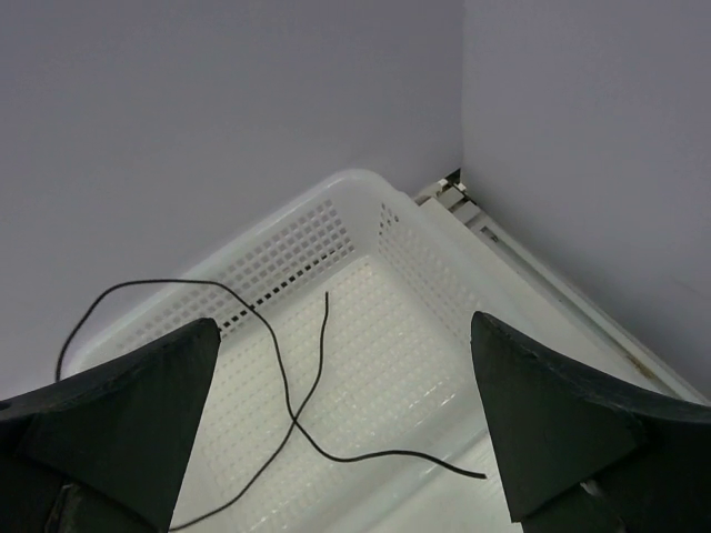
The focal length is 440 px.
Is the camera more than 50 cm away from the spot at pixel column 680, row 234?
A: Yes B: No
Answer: B
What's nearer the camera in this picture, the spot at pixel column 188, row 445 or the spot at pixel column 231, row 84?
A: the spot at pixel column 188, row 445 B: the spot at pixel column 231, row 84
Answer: A
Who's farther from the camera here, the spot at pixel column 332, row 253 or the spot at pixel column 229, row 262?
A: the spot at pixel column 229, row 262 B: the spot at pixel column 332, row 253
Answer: B
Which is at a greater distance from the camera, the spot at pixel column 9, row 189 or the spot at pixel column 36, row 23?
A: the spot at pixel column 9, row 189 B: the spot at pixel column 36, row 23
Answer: A
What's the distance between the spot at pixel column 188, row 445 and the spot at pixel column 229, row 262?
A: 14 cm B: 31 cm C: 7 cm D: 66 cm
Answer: B
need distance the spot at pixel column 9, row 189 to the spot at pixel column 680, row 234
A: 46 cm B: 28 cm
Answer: A
